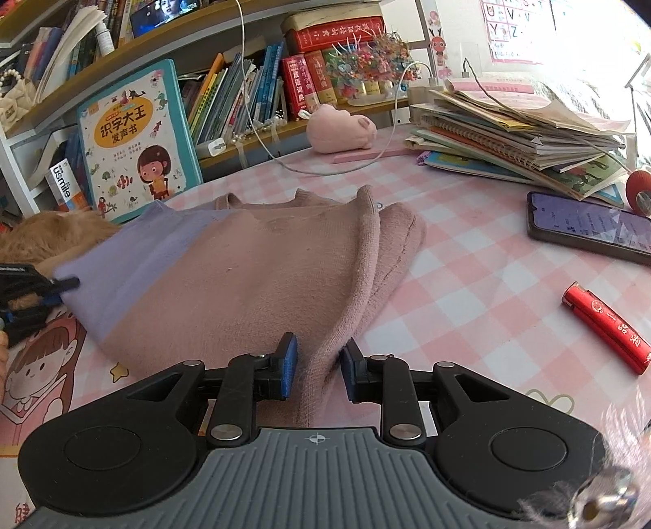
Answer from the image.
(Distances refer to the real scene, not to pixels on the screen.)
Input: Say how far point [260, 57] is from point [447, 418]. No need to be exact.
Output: My estimate is 71 cm.
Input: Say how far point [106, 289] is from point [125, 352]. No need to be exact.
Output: My estimate is 8 cm.
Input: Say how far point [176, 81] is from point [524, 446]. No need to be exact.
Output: My estimate is 63 cm.
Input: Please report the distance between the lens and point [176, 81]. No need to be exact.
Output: Estimated at 44 cm.
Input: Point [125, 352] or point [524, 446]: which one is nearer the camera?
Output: Point [524, 446], I think.
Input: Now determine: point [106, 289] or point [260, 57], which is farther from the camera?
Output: That's point [260, 57].
